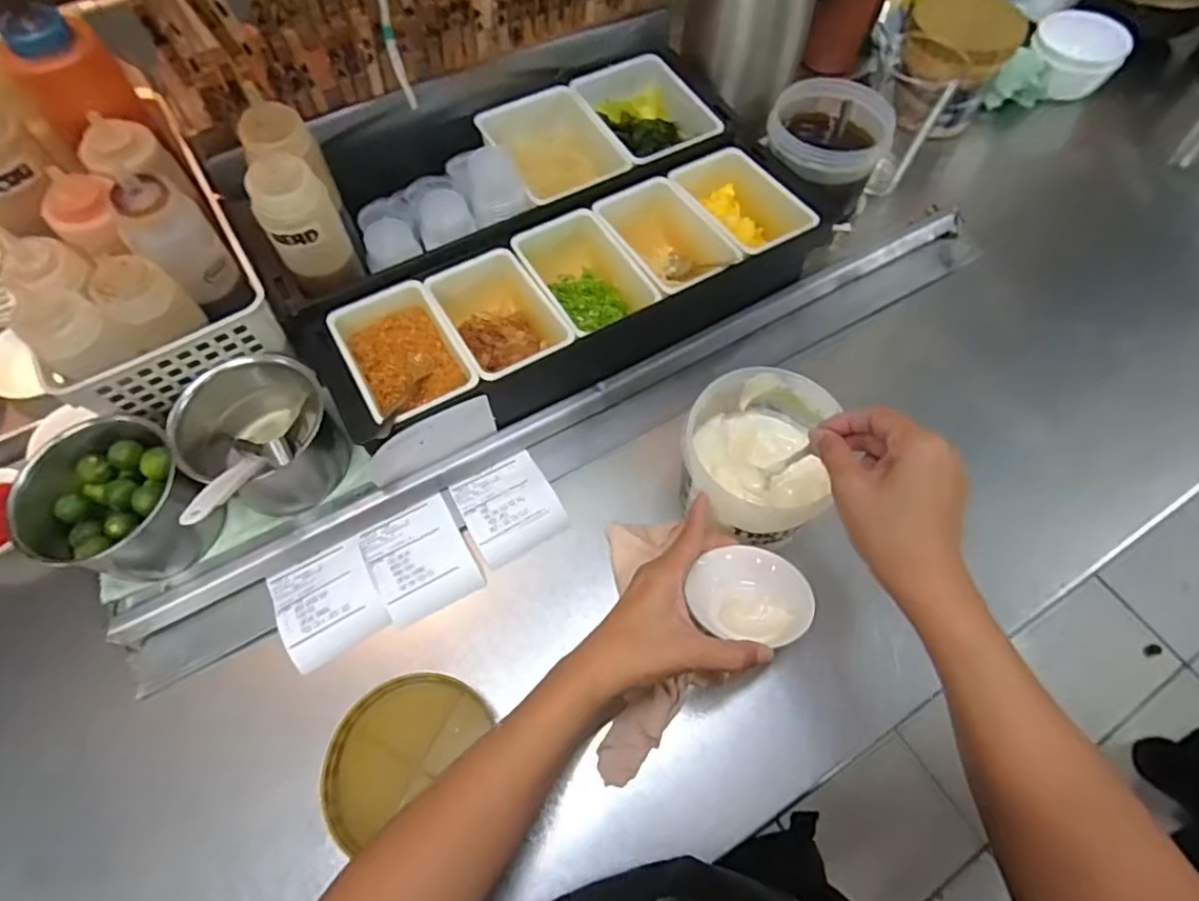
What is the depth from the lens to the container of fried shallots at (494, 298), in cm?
57.7
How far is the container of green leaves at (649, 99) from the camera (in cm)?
67.2
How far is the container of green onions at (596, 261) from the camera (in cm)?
60.5
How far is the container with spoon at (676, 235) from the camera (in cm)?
62.8
